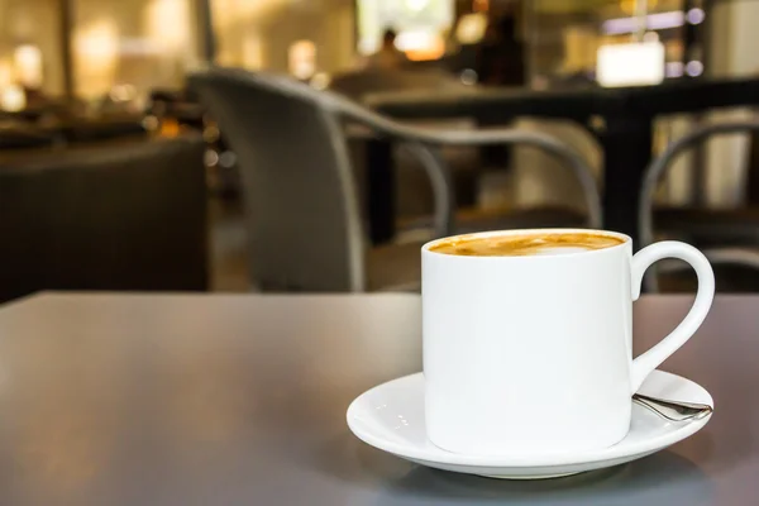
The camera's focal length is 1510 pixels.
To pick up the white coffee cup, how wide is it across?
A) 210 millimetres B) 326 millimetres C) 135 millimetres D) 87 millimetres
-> D
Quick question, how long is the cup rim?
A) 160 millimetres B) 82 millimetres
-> B
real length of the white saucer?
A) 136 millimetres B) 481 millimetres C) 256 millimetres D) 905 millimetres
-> A
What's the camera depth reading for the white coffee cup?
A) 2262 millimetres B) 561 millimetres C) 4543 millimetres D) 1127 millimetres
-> B
